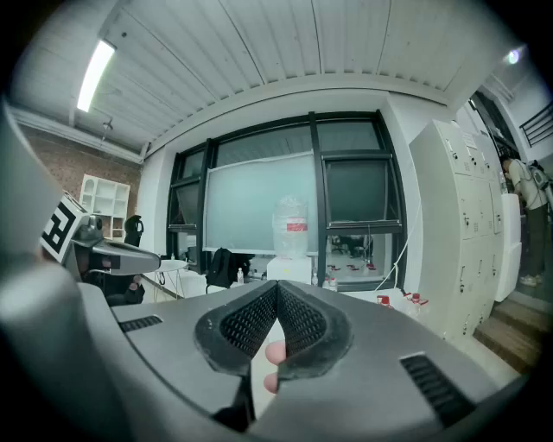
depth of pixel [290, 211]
89.5cm.
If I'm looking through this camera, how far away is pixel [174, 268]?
115.0cm.
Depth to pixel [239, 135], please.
187.1cm.
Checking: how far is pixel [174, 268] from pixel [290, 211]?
135.7cm.
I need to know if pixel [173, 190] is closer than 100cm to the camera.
No.
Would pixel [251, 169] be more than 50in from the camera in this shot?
Yes.
